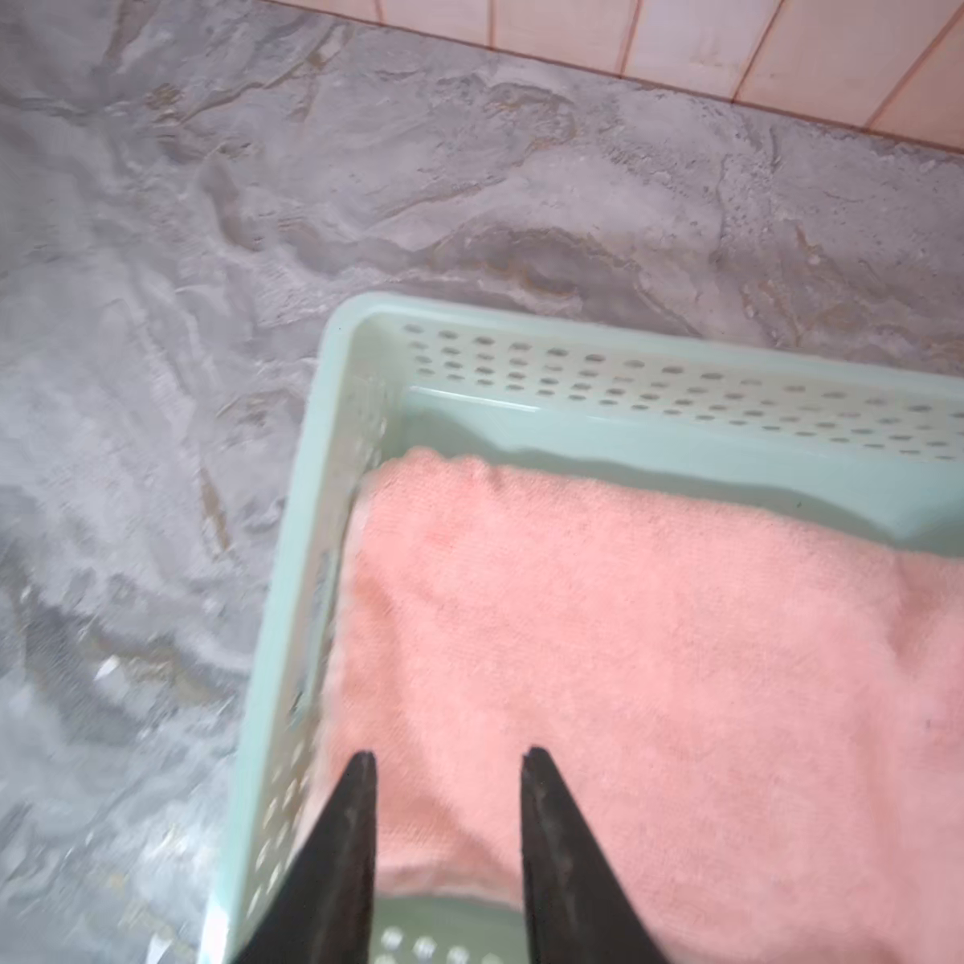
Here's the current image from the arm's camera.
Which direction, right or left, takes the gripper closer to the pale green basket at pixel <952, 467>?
right
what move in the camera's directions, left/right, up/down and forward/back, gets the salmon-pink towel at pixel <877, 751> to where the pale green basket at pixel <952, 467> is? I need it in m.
right 0.059, up 0.112, forward 0.030
